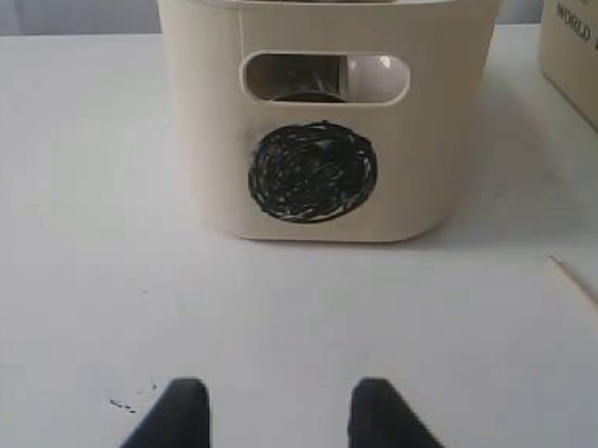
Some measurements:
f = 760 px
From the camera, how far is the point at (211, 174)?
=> 0.403 meters
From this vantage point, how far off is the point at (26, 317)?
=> 0.374 meters
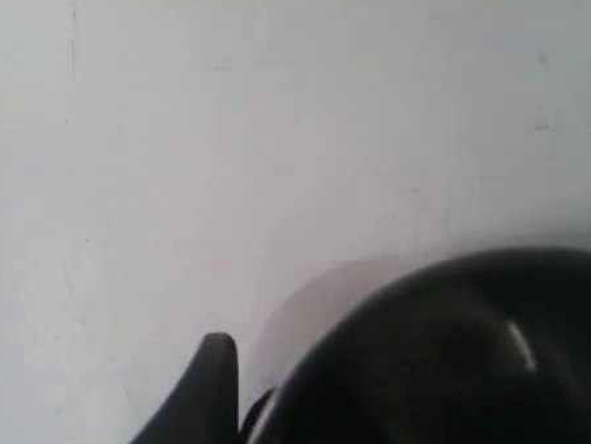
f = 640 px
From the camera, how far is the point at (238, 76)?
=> 0.181 meters
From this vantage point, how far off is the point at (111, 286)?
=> 0.170 meters
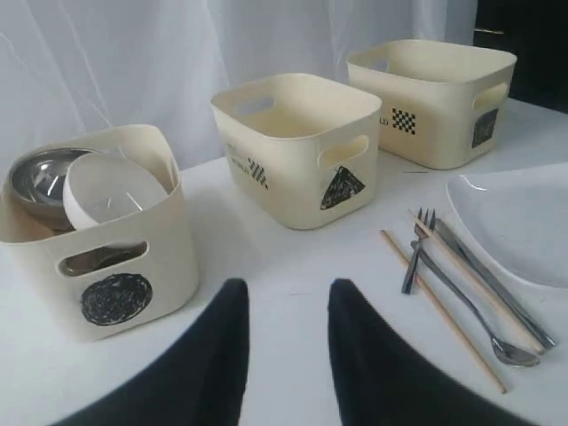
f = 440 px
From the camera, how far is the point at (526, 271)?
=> 0.473 meters
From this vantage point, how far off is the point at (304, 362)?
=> 0.411 meters
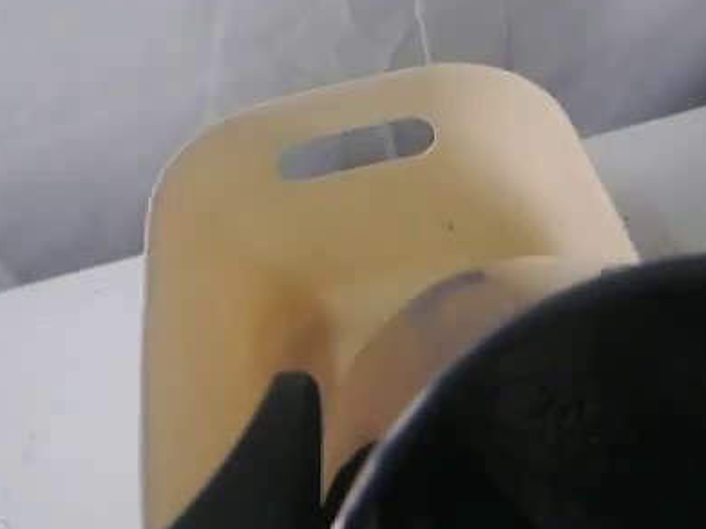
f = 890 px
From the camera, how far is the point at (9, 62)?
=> 0.490 meters
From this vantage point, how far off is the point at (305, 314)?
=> 0.487 meters
